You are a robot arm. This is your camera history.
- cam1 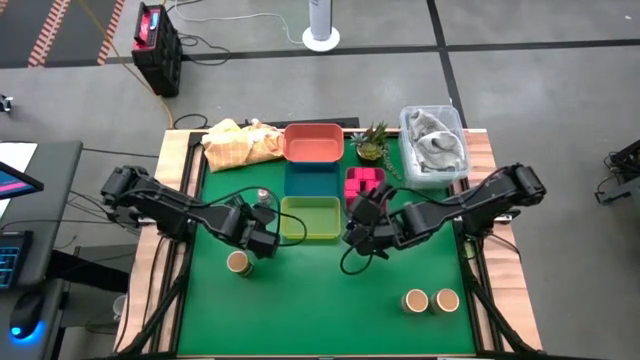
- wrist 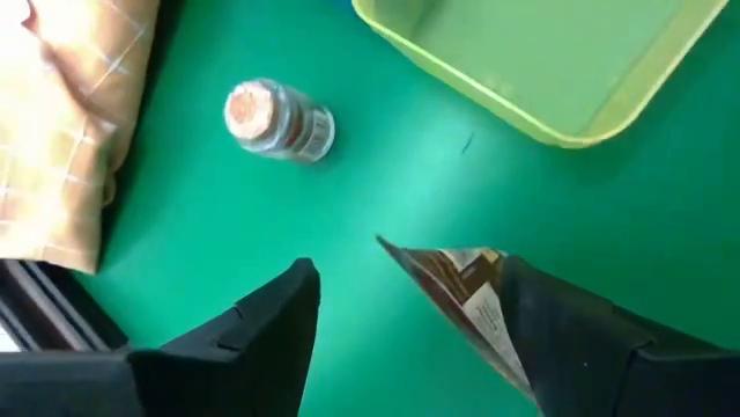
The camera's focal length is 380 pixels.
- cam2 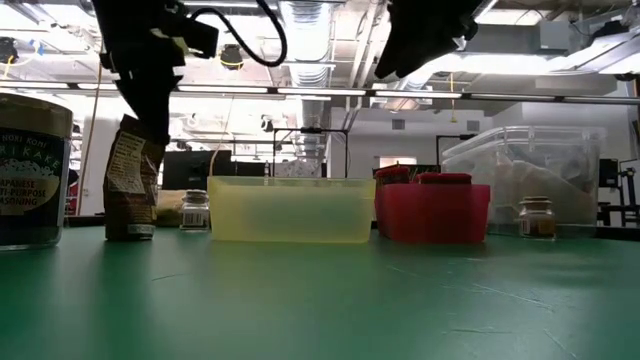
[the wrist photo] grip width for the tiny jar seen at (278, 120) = 4.2 centimeters
